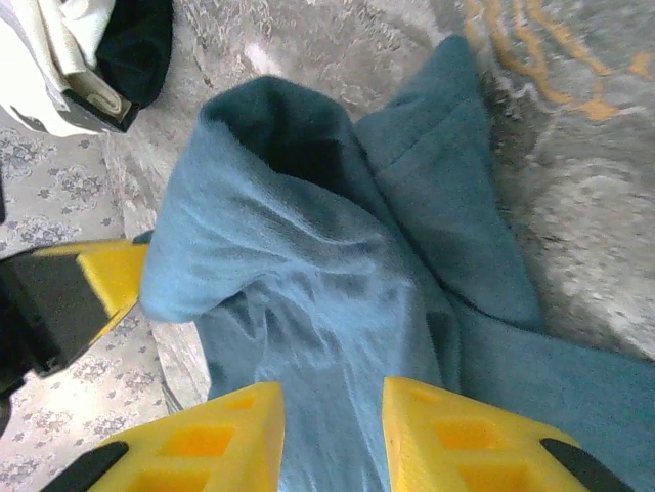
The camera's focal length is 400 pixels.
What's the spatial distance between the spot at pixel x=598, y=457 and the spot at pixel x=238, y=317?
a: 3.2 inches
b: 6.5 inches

b

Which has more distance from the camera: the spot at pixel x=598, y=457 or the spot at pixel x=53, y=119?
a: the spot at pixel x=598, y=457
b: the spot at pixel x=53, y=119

b

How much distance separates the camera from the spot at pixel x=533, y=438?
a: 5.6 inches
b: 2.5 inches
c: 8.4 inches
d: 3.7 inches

b

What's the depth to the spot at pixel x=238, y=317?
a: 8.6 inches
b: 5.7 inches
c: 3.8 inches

a

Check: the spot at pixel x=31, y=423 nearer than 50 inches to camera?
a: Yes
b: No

a

